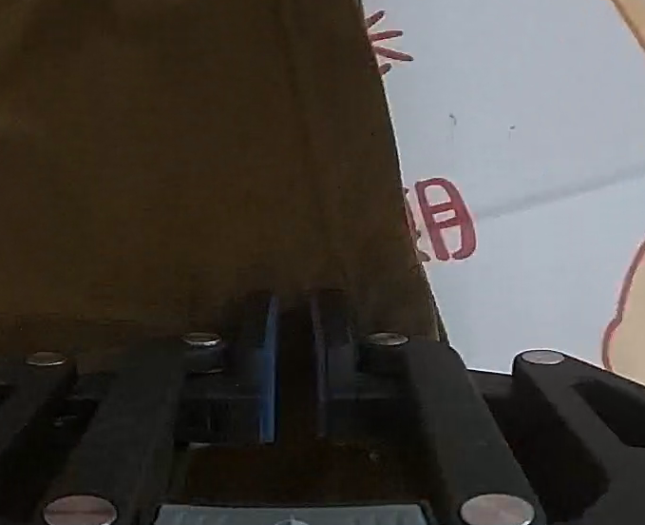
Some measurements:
sensor-to-pixel (568,146) distance = 0.198 metres
depth reading for pixel (597,28) = 0.216 metres
direct distance pixel (568,146)–pixel (489,9) = 0.057 metres
distance between pixel (543,180) and pixel (131,320) = 0.118 metres
3D distance between pixel (451,30) and pixel (597,28) = 0.052 metres
distance from camera to pixel (131,320) = 0.150 metres
